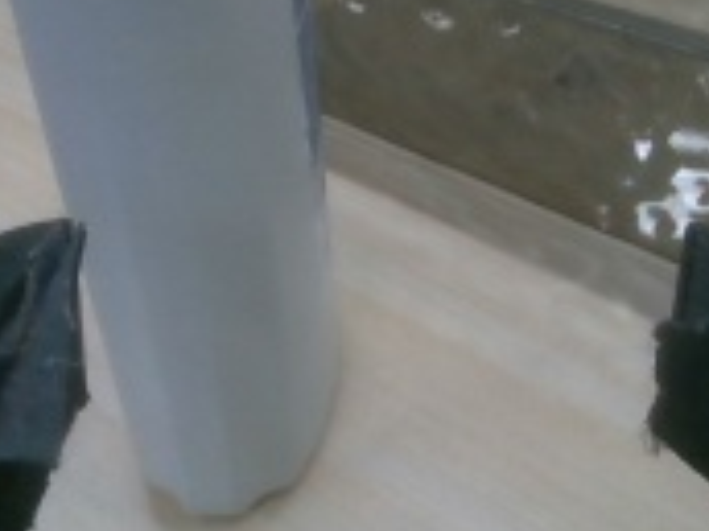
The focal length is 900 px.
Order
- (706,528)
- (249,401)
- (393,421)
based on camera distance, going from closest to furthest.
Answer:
1. (249,401)
2. (706,528)
3. (393,421)

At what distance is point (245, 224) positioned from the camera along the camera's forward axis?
0.584 ft

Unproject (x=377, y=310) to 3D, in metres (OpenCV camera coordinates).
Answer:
(0.007, 0.014, 0.281)

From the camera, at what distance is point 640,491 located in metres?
0.236

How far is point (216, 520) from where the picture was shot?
23.0 cm

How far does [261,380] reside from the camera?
0.675ft

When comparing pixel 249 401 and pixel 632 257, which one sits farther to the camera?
pixel 632 257

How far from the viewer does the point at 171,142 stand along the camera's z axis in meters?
0.160

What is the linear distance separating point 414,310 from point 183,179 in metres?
0.130

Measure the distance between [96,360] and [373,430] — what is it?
0.281 feet

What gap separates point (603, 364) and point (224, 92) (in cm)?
15.4

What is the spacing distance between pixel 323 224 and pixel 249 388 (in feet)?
0.136

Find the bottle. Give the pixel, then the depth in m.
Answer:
[162, 92], 0.154 m

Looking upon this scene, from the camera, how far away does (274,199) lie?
7.10 inches

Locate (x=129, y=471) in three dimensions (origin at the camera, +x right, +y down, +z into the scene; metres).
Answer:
(-0.061, 0.055, 0.240)

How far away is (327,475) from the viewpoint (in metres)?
0.240

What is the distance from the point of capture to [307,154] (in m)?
0.186

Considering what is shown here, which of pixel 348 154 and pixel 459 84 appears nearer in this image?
pixel 459 84
